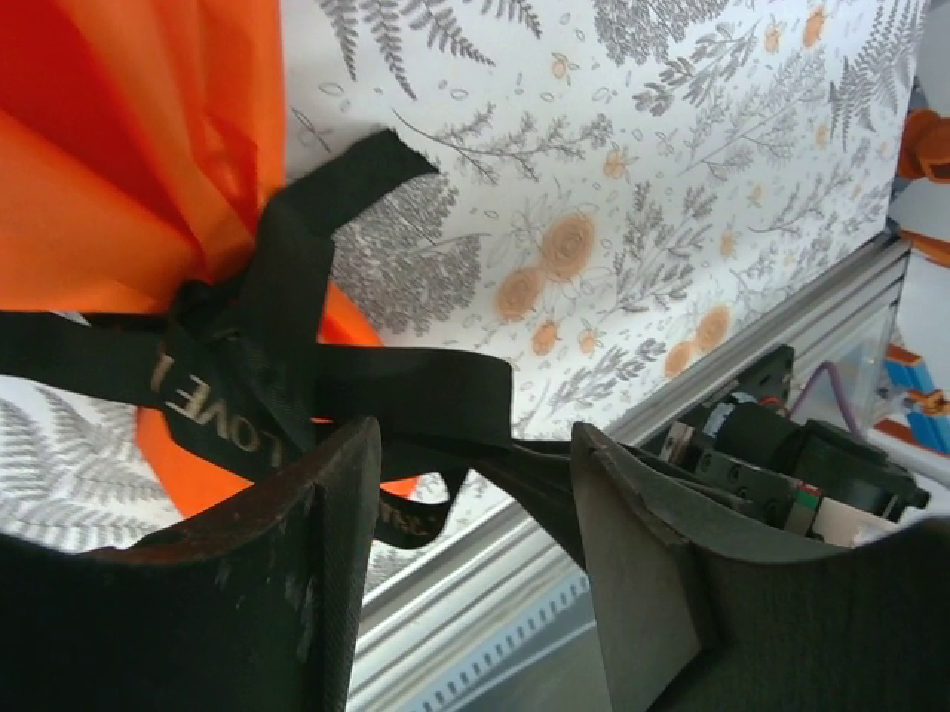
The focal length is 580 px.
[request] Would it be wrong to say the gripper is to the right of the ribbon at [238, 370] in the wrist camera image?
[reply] no
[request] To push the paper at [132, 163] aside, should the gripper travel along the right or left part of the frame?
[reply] left
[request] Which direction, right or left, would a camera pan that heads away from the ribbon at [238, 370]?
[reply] right
